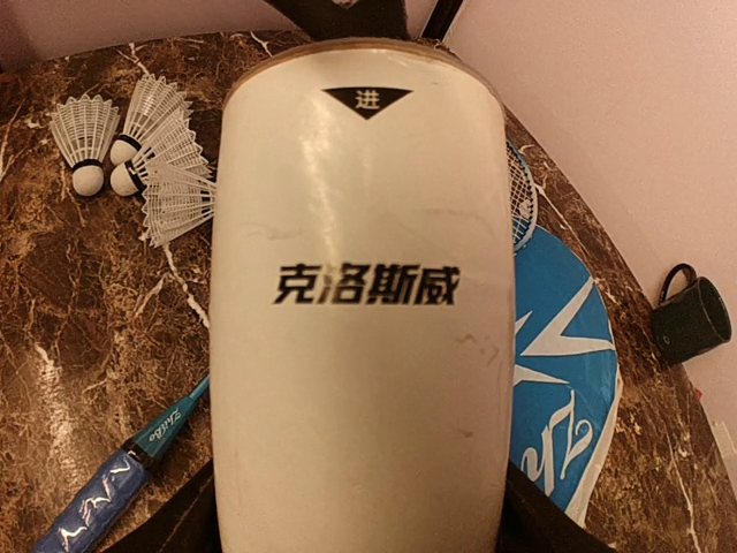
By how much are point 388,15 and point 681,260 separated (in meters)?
0.54

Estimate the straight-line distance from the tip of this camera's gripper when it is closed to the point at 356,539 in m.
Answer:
0.04

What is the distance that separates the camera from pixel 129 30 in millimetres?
396

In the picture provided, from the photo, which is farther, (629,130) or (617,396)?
(629,130)

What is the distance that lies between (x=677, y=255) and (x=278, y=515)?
0.57 metres

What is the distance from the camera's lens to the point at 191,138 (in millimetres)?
259

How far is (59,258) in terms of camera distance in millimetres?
233

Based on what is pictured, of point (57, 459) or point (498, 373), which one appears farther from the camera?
point (57, 459)

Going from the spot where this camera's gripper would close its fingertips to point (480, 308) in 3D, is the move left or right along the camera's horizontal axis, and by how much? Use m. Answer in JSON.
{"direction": "right", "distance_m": 0.018}

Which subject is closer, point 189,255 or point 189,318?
point 189,318

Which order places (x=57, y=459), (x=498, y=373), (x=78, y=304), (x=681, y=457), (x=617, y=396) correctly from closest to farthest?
(x=498, y=373) < (x=57, y=459) < (x=78, y=304) < (x=617, y=396) < (x=681, y=457)

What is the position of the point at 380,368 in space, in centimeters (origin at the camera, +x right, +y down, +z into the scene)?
(0.3, 1.2, 5.2)

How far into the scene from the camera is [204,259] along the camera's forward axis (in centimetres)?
27.4

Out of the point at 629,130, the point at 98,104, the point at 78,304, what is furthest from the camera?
the point at 629,130

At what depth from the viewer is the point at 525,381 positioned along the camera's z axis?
0.952ft

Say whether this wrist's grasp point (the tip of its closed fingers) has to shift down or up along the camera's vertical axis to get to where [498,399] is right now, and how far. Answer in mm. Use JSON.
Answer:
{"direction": "up", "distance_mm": 32}

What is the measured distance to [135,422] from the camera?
204mm

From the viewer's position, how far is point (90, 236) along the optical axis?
250 millimetres

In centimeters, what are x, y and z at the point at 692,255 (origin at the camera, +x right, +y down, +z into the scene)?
(43.8, -2.9, 38.7)

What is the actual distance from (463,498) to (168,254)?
0.27m

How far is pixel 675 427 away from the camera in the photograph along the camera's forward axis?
340mm

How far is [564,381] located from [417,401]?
307 millimetres

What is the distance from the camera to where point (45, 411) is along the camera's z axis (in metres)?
0.18

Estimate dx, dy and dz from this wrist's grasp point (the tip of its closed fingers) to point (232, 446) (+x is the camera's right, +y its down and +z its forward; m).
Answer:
(-0.020, -0.025, -0.037)

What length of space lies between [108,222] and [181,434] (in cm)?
16.9

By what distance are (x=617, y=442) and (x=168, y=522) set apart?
1.296ft

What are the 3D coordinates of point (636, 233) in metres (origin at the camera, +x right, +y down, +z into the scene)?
(0.389, -0.061, 0.454)
